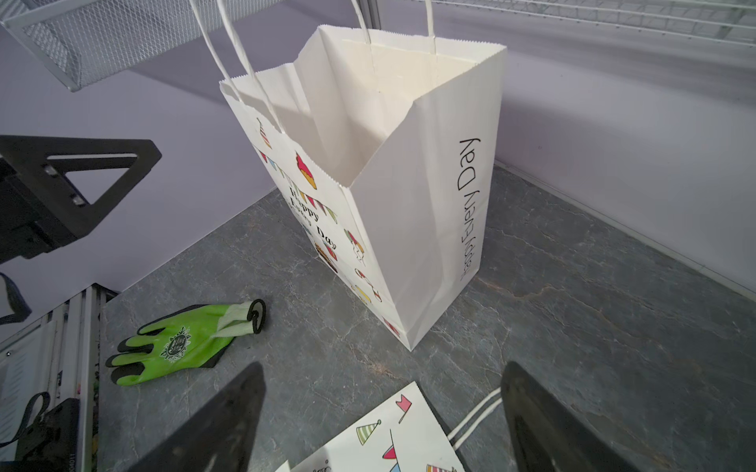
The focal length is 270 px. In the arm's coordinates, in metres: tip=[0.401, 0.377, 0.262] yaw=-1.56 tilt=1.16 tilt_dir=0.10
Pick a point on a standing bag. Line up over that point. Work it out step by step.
Standing bag: pixel (389, 184)
Going straight down, the gripper lands at: (427, 436)
Offset right in the image ~ 0.003 m
Offset up in the image ~ 0.098 m
Image right, in the arm's axes = (cos(yaw), sin(yaw)) = (cos(-1.56), sin(-1.56)) = (0.011, -1.000)
Image up, in the arm's axes = (-sin(yaw), cos(yaw)) = (1.000, 0.011)
Move = offset right * image right + offset up * image up = 0.003 * (0.011, -1.000) + 0.098 * (1.000, 0.011) = (0.098, -0.002) m
New position = tip + move = (0.401, 0.377) + (0.098, -0.002) = (0.499, 0.375) m
Distance to move = sqrt(0.098**2 + (-0.002)**2) = 0.098 m
Lined up before the move (within 0.02 m)? 0.098 >= 0.02, so no
